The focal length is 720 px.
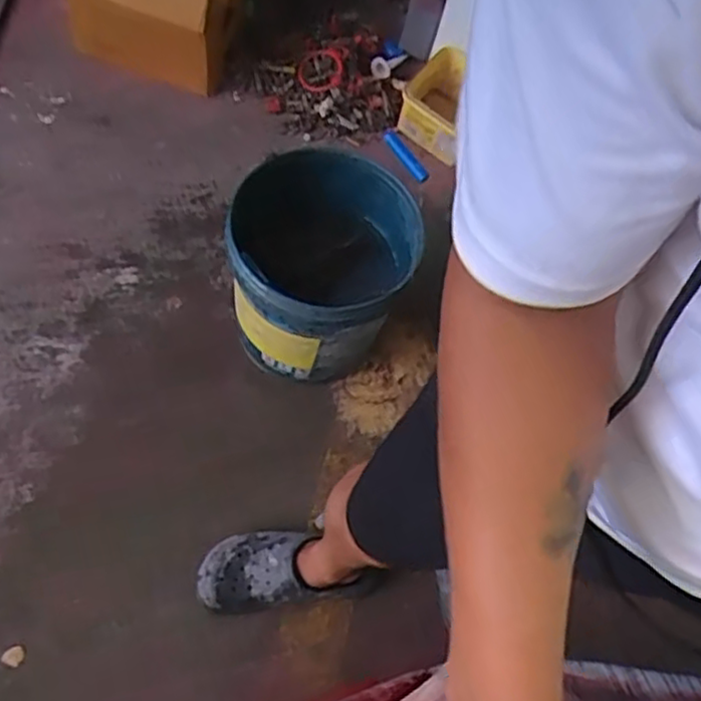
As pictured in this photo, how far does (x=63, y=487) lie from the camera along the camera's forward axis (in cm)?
123.8

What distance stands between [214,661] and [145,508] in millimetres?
282

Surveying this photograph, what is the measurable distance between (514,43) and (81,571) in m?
1.149

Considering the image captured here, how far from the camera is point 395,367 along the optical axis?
4.637 ft

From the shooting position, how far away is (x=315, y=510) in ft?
4.125

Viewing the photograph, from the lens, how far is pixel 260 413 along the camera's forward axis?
1.340 m

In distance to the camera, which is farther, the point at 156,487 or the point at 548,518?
the point at 156,487

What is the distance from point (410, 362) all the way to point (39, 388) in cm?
69.9

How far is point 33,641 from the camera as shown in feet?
3.675

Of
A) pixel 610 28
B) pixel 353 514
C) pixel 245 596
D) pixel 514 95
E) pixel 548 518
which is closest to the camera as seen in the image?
pixel 610 28

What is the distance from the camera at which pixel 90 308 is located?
1414 millimetres

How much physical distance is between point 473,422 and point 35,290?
129.4 cm

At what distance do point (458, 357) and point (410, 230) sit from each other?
0.863 metres

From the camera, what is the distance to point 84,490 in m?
1.242

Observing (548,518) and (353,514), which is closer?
(548,518)

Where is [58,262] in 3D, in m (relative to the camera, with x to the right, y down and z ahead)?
(-0.601, -0.181, 1.481)

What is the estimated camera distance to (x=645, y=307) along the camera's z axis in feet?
1.411

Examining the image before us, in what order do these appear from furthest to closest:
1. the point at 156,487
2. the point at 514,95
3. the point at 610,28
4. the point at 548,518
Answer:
the point at 156,487
the point at 548,518
the point at 514,95
the point at 610,28

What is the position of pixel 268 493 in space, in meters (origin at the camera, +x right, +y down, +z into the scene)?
(-0.147, 0.257, 1.291)

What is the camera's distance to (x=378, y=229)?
127.7 centimetres

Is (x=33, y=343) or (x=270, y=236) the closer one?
(x=270, y=236)

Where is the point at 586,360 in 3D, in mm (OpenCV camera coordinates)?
(120, 5, 367)

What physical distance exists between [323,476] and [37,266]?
29.03 inches
